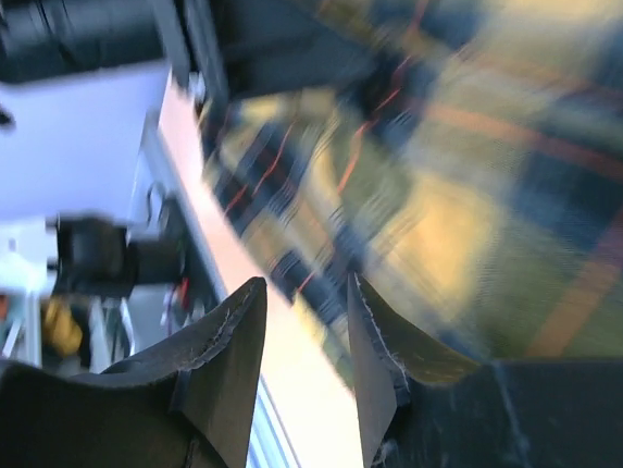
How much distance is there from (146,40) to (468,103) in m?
0.160

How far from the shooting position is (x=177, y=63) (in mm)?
196

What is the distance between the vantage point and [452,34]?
19.0 cm

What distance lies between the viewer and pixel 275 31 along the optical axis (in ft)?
0.652

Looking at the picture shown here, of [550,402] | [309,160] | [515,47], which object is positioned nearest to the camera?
[550,402]

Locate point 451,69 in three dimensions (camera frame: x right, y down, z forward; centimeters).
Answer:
(6.2, -7.3, 18.8)

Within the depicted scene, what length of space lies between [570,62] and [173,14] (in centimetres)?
16.2

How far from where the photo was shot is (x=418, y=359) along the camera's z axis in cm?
7.6

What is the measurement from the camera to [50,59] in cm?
21.9

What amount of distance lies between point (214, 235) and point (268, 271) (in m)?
0.150

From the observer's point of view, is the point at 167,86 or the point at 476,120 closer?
the point at 476,120

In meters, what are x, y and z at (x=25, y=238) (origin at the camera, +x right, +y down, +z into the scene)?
(-0.276, 0.005, 0.418)

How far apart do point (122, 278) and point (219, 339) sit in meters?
0.430

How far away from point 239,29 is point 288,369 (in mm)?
248

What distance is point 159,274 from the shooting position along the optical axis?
51.0 cm

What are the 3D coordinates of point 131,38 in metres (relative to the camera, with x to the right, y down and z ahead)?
(-0.090, -0.098, 0.214)

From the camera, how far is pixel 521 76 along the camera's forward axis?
0.535 feet

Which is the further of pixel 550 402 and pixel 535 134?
pixel 535 134

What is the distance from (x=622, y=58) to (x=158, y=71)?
0.653m

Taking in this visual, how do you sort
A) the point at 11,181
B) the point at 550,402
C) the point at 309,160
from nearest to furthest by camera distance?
the point at 550,402, the point at 309,160, the point at 11,181

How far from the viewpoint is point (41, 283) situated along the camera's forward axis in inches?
16.87

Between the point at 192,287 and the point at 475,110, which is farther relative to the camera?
the point at 192,287

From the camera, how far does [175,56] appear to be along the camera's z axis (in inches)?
7.69
